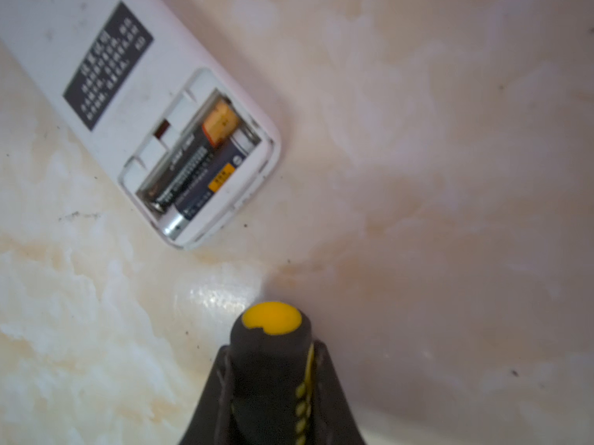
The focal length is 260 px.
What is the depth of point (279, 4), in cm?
8.9
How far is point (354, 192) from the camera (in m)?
0.089
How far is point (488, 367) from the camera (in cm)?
8.5
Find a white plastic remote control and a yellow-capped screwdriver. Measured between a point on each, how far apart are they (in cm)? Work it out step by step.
White plastic remote control: pixel (58, 30), depth ≈ 9.0 cm
Yellow-capped screwdriver: pixel (271, 333), depth ≈ 8.1 cm
Difference in the image plane ≈ 11.9 cm
Depth difference = 9.0 − 8.1 = 0.9 cm
Distance = √(difference in the image plane² + depth difference²) = √(11.9² + 0.9²) = 11.9 cm
